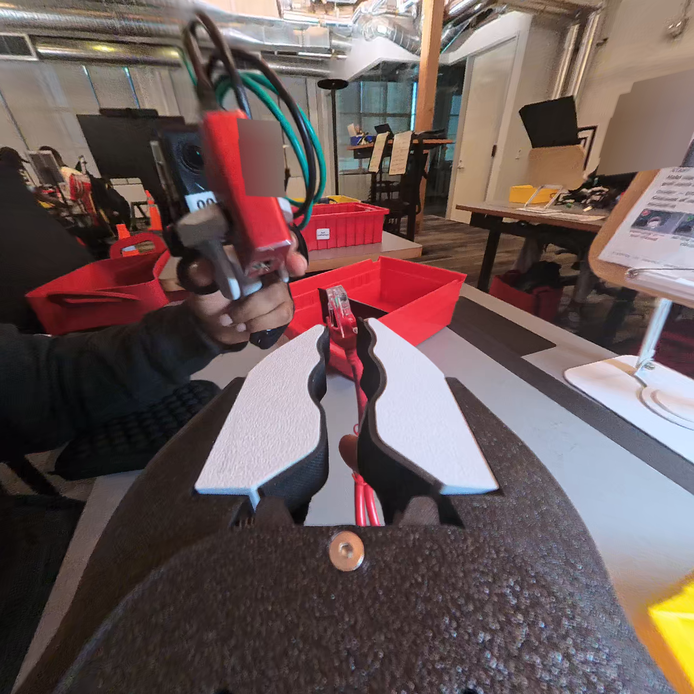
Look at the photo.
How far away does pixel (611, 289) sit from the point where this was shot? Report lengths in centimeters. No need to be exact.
226 cm.
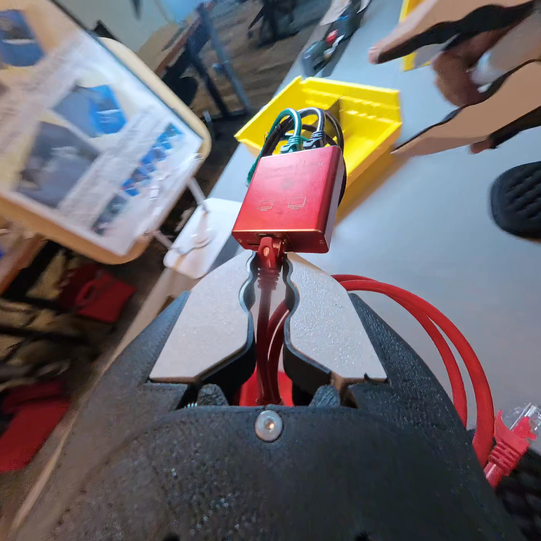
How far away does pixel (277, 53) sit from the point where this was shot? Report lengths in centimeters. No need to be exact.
254 cm.
